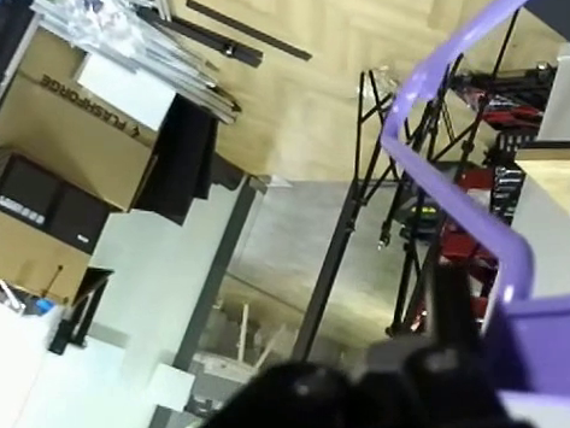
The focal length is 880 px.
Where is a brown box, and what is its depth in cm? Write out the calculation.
Position in the image: (47, 118)
Opposite edges: (37, 162), (81, 54)
Span in the image = sqrt((81 - 37)**2 + (162 - 54)**2) = 117 px
Real span ~ 52.4 cm
Depth = focal length * real span / span in the image = 880 * 52.4 / 117 = 394.1 cm
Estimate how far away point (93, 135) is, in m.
3.963
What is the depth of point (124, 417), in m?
4.717
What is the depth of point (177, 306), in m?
4.942
